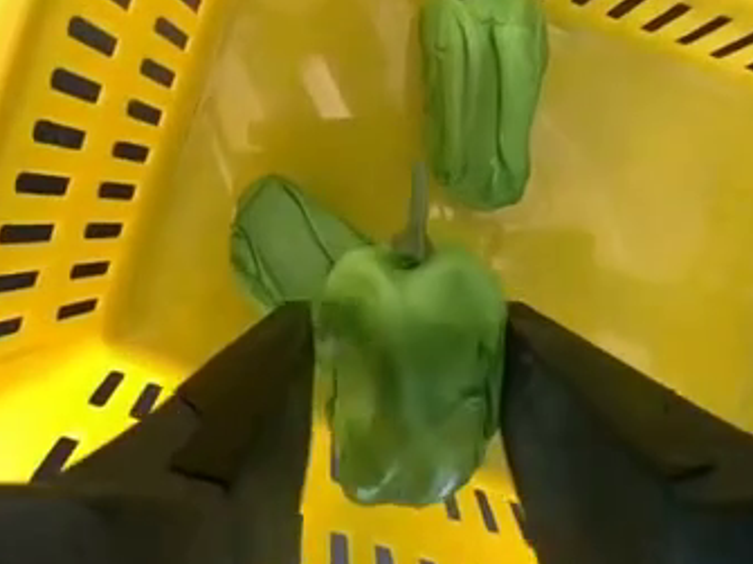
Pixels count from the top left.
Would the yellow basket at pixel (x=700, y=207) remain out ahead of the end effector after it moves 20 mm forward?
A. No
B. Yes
B.
